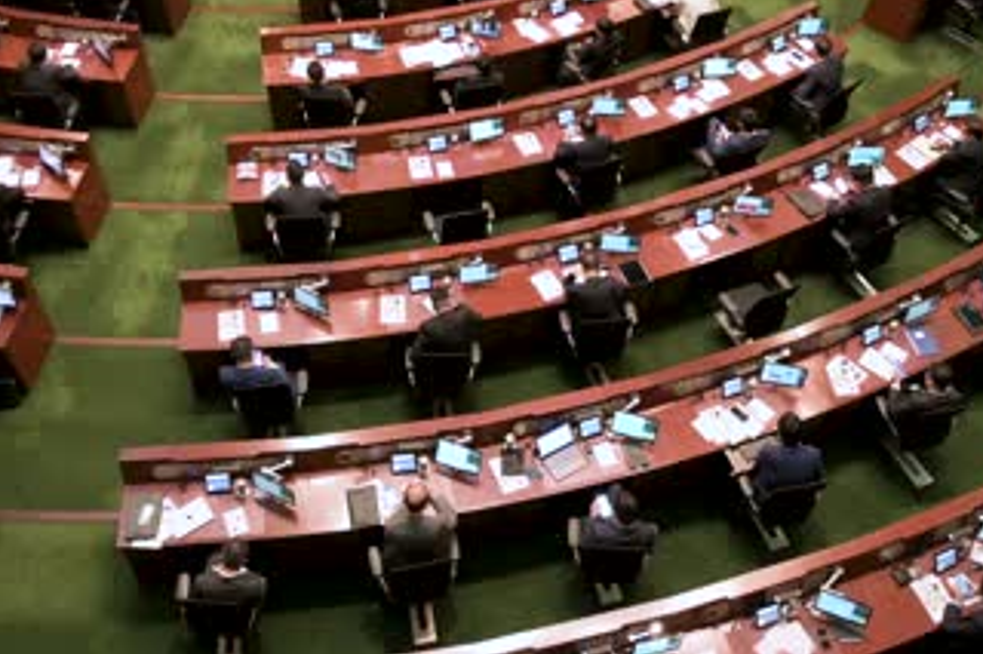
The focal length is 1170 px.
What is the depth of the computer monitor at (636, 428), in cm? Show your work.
Opposite edges: (610, 422), (656, 431)
True size ≈ 31.2 cm
Size in the image = √((656 − 610)² + (431 − 422)²) = 47 px
Depth = focal length × true size ÷ size in the image = 1170 × 31.2 ÷ 47 = 776.7 cm
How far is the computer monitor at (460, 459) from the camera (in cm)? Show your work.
Opposite edges: (434, 450), (481, 463)
True size ≈ 31.5 cm
Size in the image = √((481 − 434)² + (463 − 450)²) = 49 px
Depth = focal length × true size ÷ size in the image = 1170 × 31.5 ÷ 49 = 752.1 cm
